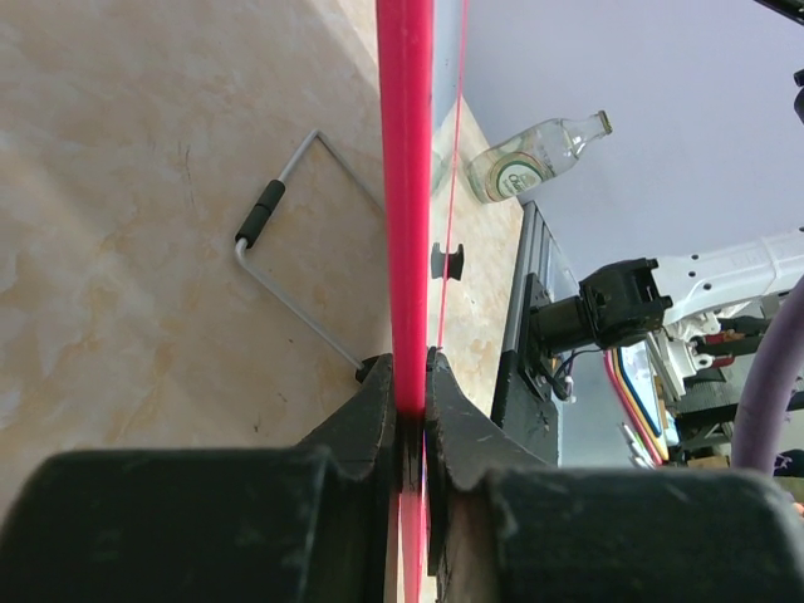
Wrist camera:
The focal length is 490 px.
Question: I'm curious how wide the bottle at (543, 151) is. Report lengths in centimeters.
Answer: 6.4 centimeters

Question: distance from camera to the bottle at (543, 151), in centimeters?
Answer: 56.0 centimeters

